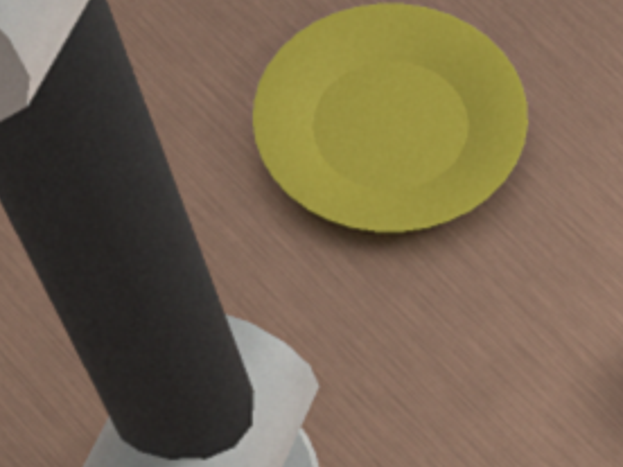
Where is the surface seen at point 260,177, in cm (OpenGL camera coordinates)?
(-3.6, 4.0, -145.5)

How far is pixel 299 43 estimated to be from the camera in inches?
58.76

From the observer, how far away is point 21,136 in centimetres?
91.8

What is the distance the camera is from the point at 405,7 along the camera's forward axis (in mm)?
1505

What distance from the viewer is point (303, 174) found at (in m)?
1.440

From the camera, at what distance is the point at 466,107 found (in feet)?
4.836

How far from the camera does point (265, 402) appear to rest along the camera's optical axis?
120.7cm

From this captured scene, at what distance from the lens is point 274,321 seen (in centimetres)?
139.5

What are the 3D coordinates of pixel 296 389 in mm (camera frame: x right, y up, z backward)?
(-9, -93, -1226)

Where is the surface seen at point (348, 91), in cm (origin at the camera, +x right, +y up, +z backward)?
(2.7, 10.2, -148.5)

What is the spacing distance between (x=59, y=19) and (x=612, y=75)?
0.724 meters

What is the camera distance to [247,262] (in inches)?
55.87

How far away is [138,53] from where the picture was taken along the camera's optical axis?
4.965ft
